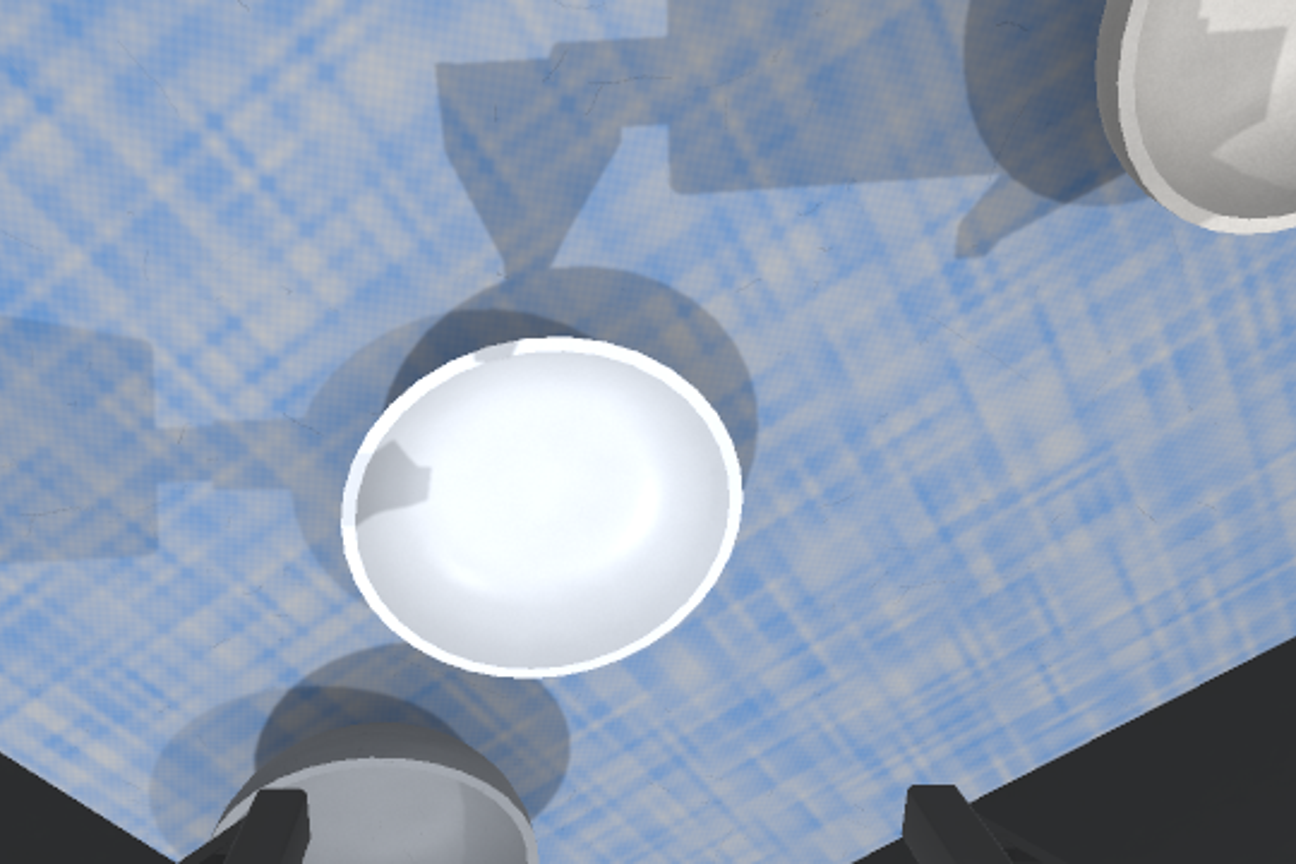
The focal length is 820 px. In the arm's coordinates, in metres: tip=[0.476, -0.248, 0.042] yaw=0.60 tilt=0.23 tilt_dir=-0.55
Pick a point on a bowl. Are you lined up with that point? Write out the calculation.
Bowl: pixel (541, 507)
Going straight down, the gripper lands at: (532, 455)
Offset right in the picture ≈ 0.002 m
Offset up in the picture ≈ -0.015 m
Picture right, in the arm's axes = (cos(yaw), sin(yaw)) = (cos(0.60), sin(0.60)) = (0.825, 0.565)
Picture up, in the arm's axes = (-sin(yaw), cos(yaw)) = (-0.565, 0.825)
Move = offset right × picture right + offset up × picture up = 0.002 × (0.825, 0.565) + (-0.015) × (-0.565, 0.825) = (0.010, -0.011) m
Goal = tip + move = (0.476, -0.248) + (0.010, -0.011) = (0.486, -0.259) m
Length of the move = √(0.010² + (-0.011)²) = 0.015 m
Lined up (within 0.02 m)? 0.015 < 0.02, so yes
